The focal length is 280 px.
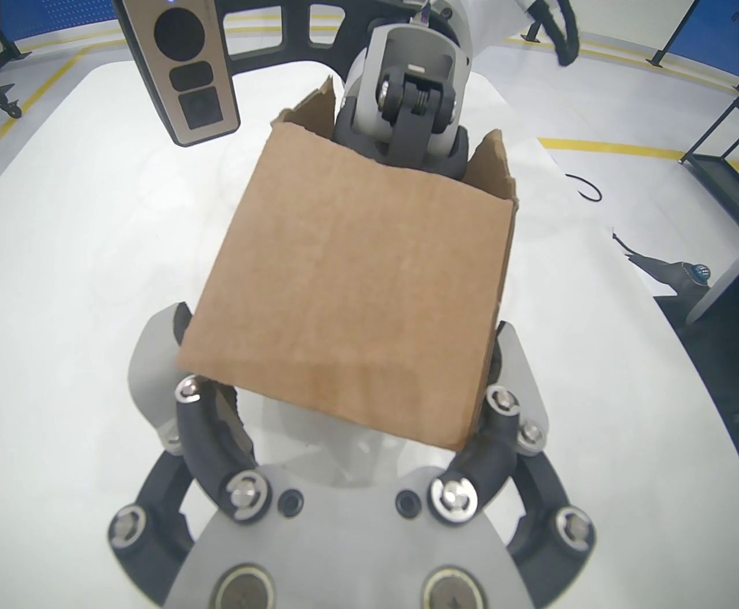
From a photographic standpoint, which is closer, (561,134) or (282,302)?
(282,302)

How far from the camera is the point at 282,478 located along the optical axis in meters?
0.06

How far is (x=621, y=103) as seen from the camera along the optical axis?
1.78 m

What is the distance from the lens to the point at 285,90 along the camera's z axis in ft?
1.10

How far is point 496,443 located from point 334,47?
18.4cm

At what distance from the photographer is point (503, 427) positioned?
74 millimetres

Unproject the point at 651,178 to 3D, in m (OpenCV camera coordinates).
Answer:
(1.606, -0.708, 1.348)

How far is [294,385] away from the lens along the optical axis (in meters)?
0.07

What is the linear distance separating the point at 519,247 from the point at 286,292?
0.24 m

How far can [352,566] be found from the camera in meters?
0.05

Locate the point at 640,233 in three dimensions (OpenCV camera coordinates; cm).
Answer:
(126.6, -33.5, 113.1)

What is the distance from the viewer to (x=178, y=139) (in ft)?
0.40

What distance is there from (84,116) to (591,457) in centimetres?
56.7

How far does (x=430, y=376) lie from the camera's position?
0.243 feet

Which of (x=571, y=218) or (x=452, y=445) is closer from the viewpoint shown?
(x=452, y=445)

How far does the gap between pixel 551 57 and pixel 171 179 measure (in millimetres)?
3319

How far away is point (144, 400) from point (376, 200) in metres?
0.09

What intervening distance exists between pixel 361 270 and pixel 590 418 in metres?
0.19

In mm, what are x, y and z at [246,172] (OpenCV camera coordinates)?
(-100, -128, 255)

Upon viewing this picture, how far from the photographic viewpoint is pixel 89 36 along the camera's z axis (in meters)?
1.93

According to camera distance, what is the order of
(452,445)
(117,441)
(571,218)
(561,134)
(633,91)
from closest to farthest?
(452,445), (117,441), (571,218), (561,134), (633,91)

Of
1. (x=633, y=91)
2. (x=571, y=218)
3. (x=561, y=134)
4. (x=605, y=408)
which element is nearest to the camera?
(x=605, y=408)

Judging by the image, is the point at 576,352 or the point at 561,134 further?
the point at 561,134
